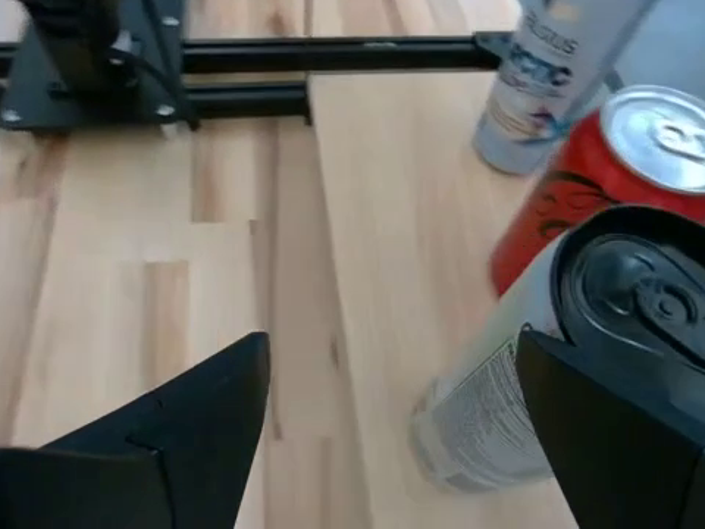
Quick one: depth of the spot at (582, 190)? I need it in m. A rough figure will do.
Approximately 0.19 m
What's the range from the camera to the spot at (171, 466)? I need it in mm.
Approximately 61 mm
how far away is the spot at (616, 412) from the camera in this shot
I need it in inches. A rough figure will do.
Approximately 3 in
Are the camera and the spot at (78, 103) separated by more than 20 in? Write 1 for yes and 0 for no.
0
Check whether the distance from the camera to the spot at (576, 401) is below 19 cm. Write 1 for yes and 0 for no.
1
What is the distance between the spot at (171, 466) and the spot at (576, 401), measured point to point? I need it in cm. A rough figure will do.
Approximately 7 cm
